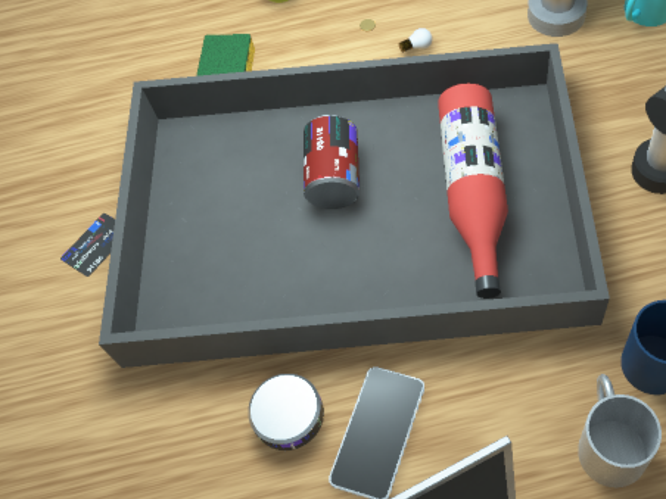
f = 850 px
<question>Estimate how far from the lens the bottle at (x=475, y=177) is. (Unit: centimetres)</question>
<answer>~106.6 cm</answer>
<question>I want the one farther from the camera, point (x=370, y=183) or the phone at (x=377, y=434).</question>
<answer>point (x=370, y=183)</answer>
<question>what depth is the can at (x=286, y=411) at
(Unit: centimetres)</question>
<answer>~100.1 cm</answer>
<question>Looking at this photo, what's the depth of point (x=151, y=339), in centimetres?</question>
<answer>~102.8 cm</answer>
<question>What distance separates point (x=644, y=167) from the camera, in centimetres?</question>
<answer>~108.7 cm</answer>
